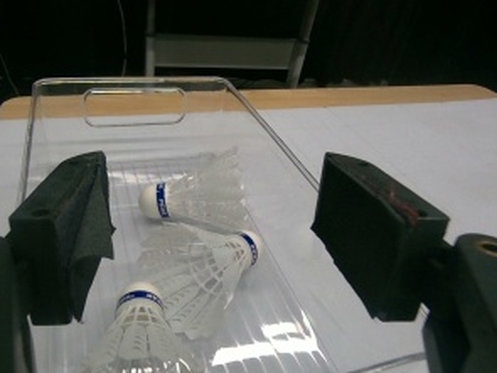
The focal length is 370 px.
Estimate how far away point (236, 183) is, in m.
0.241
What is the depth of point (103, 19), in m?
1.470
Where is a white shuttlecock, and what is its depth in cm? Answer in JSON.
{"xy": [194, 260], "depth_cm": 20.9}
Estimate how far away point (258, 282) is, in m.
0.249
